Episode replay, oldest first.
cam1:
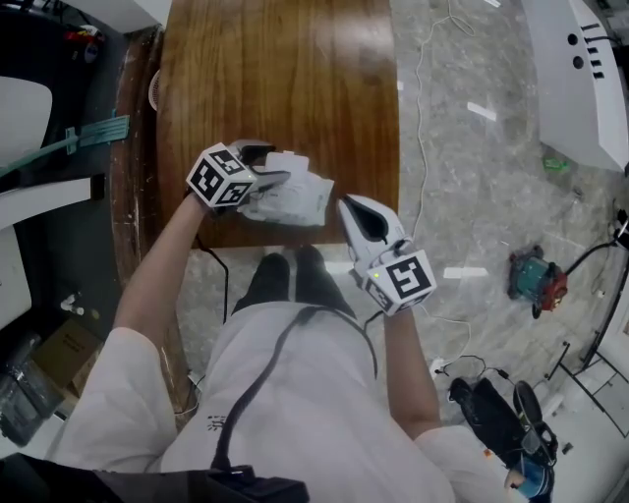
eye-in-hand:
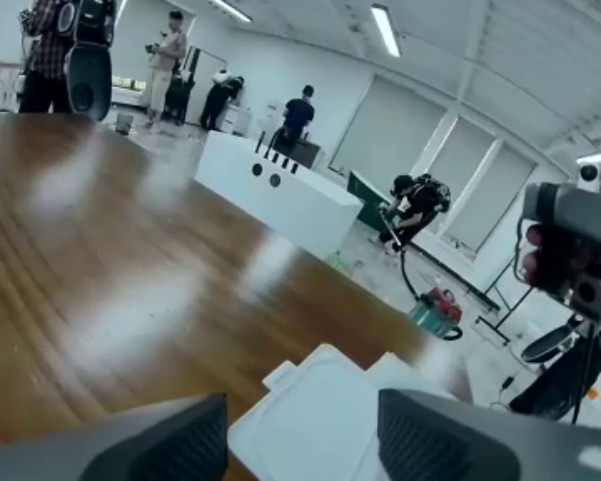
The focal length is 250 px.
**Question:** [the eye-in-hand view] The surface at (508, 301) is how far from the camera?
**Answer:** Around 3.20 m.

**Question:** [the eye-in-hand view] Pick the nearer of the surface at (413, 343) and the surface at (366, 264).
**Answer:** The surface at (413, 343).

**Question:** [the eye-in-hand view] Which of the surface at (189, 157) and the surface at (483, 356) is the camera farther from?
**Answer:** The surface at (189, 157).

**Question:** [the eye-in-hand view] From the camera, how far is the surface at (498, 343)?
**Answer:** Around 2.52 m.

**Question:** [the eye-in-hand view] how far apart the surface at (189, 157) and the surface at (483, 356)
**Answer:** Around 4.13 m.

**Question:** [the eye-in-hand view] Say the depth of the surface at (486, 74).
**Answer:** Around 2.79 m.

